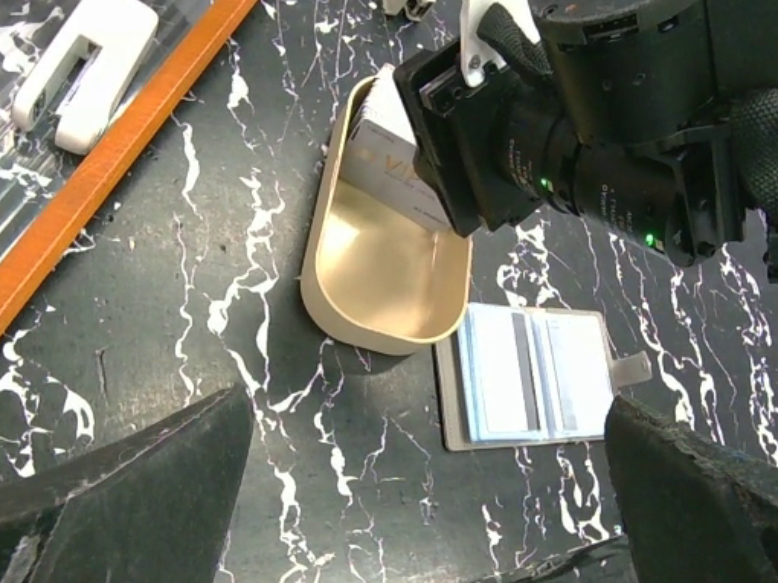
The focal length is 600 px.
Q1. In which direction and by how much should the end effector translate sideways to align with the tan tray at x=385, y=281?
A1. 3.2 cm to the left.

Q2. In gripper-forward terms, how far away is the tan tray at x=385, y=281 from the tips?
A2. 20.5 cm.

